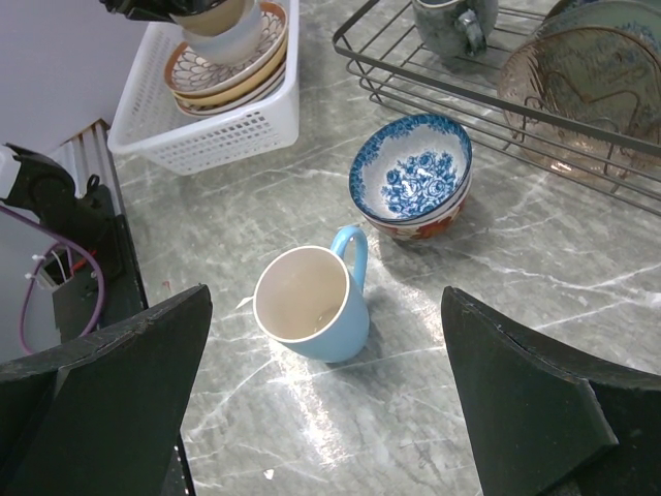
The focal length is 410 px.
What is the true 3D distance from the spot at (129, 31) to the spot at (243, 260) (meters)? A rough figure will do. Just the number. -> 0.50
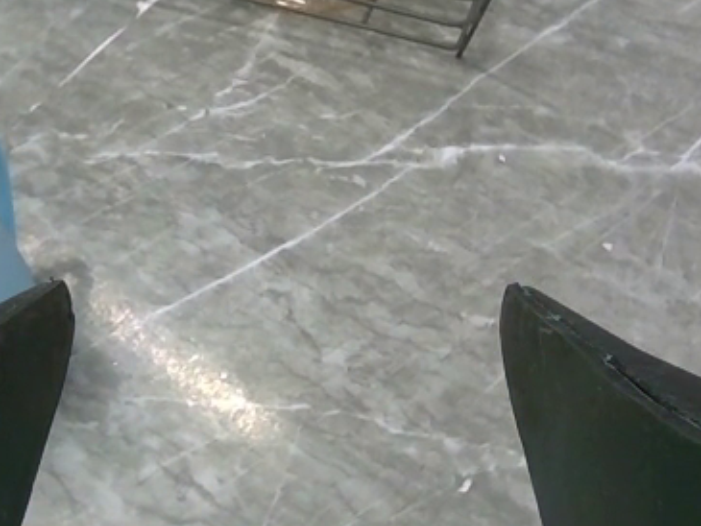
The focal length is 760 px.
What is the true 3D distance from the spot at (166, 394) to the spot at (421, 194) (meters)? A rough figure will do. Just the number. -> 0.18
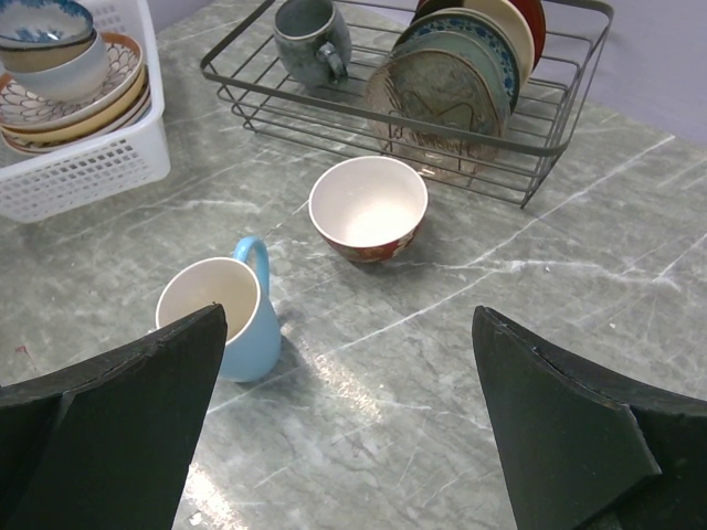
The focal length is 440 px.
What is the true 3D distance from the spot at (209, 149) to the spot at (540, 165) (meters)? A rough figure will do. Just the number. -> 0.42
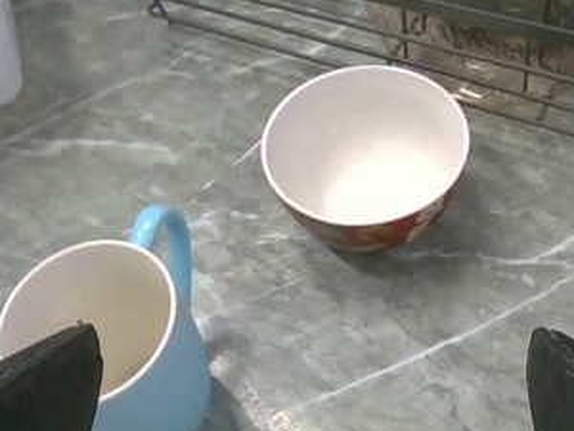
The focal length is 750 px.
What is the true 3D distance from the spot at (448, 167) to the spot at (291, 43) (meters)? A rough figure will do. Just the number. -> 0.19
